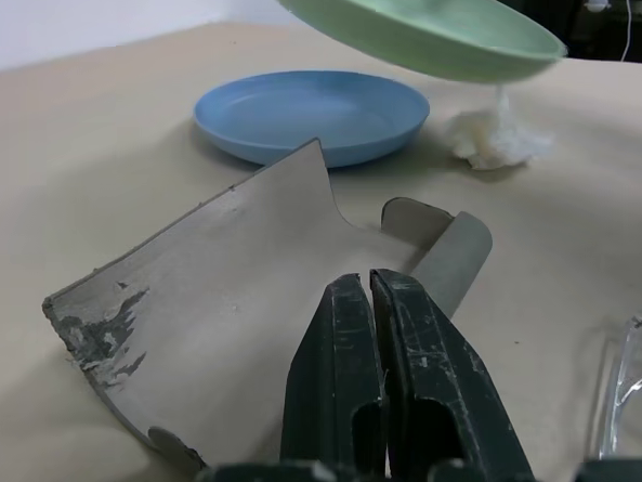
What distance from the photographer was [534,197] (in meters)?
0.252

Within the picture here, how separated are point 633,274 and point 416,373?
0.610ft

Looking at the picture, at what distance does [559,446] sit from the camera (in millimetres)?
133

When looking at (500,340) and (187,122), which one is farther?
(187,122)

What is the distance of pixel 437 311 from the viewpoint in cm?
7.6

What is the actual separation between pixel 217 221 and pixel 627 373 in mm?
158

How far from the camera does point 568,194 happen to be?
0.255 metres

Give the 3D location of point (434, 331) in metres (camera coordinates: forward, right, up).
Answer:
(0.071, 0.019, -0.015)

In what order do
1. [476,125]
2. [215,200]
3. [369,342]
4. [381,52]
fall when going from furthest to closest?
[476,125] → [381,52] → [215,200] → [369,342]

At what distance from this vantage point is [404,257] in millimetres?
203

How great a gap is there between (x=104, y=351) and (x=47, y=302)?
0.082ft

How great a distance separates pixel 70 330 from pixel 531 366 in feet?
0.495

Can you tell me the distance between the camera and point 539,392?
0.483 feet

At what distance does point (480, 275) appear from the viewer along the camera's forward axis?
19.4cm

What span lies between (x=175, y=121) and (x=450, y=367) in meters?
0.344

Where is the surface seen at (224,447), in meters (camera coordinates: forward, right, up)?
(0.130, -0.029, -0.063)

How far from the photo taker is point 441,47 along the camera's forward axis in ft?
0.606

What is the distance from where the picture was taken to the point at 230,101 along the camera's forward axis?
1.237ft

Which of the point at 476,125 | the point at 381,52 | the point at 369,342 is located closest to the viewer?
the point at 369,342

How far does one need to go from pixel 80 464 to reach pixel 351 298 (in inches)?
4.22

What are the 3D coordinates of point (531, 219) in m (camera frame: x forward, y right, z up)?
(0.234, 0.116, 0.012)

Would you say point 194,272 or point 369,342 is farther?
point 194,272
